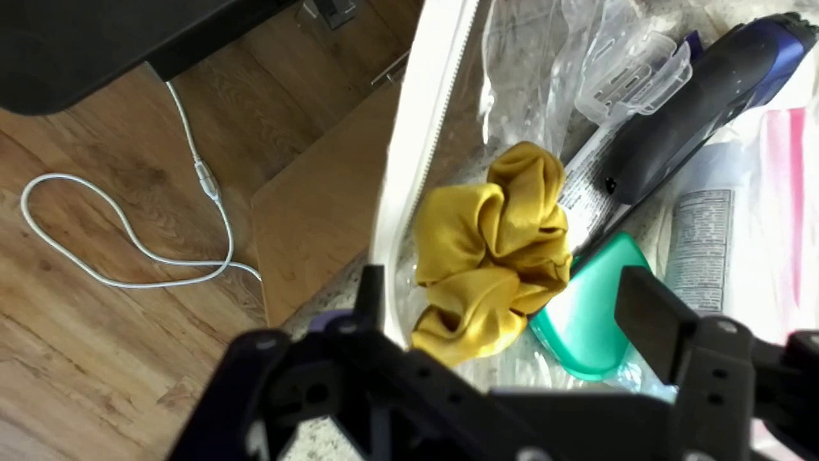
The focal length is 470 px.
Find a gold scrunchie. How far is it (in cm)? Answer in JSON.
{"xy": [492, 249], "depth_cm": 17.8}
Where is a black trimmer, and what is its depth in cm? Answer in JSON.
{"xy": [691, 115], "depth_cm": 25.2}
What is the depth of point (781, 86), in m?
0.274
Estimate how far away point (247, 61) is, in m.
0.974
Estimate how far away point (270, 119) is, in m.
1.014
